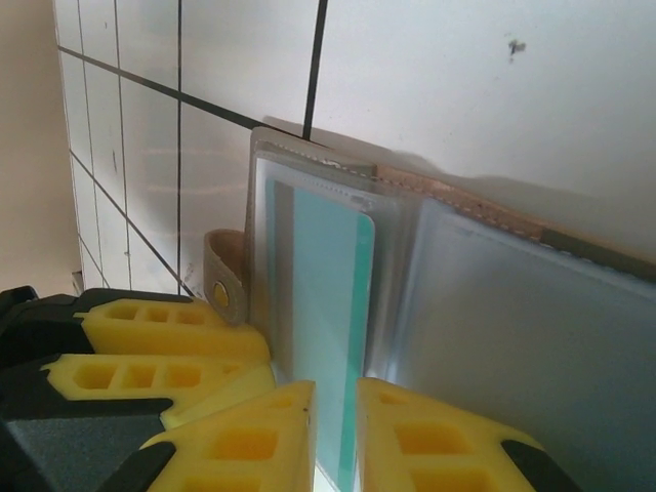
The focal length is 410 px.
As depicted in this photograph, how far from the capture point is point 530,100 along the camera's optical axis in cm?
7.2

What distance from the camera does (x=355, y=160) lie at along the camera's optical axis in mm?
106

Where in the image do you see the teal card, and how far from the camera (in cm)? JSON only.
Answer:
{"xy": [323, 297], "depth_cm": 11.4}

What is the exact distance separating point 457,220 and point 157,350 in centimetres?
10.6

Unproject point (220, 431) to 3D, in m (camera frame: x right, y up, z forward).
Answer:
(-0.018, -0.031, 0.069)

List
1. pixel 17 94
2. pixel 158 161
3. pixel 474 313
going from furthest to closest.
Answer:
pixel 17 94
pixel 158 161
pixel 474 313

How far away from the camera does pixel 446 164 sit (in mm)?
87

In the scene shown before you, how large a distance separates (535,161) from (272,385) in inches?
3.88

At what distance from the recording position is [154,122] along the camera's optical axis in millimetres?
220

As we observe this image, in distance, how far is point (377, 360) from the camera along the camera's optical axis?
0.10 metres

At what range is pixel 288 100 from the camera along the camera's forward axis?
12.6cm

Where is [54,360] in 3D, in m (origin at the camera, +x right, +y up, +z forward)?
(-0.078, -0.031, 0.114)

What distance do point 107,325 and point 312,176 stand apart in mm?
86

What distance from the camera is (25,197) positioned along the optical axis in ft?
1.55

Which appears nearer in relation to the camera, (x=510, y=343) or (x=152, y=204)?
(x=510, y=343)

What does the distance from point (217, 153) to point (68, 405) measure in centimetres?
10.6

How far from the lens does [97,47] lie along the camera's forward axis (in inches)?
11.15
